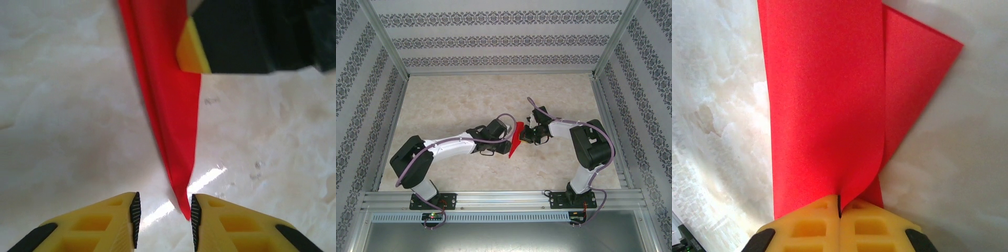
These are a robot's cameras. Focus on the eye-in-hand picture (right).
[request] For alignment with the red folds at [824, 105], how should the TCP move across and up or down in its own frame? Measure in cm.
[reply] Left by 0.6 cm, up by 4.6 cm
